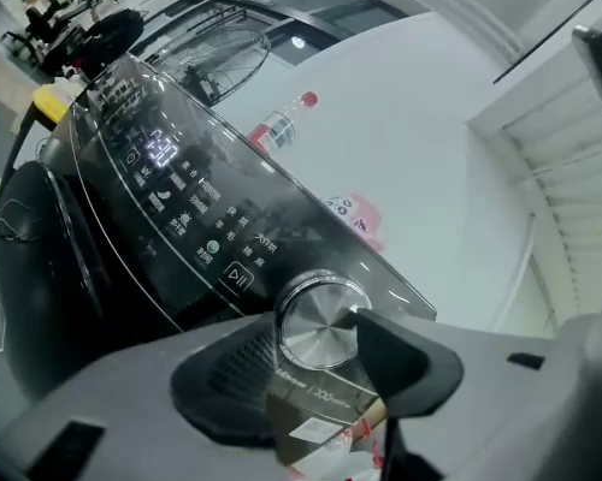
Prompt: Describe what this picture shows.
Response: A gripper's two black fingers are positioned around the silver knob of a dark appliance with a lit digital display and Chinese labels, with a bottle and a pink item on top and a white wall behind.

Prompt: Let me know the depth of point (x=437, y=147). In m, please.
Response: Looks like 0.880 metres.

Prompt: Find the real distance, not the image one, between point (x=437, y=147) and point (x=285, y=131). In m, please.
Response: About 1.138 metres.

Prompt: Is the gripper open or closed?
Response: Open, around the knob

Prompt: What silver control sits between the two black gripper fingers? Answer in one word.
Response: Knob

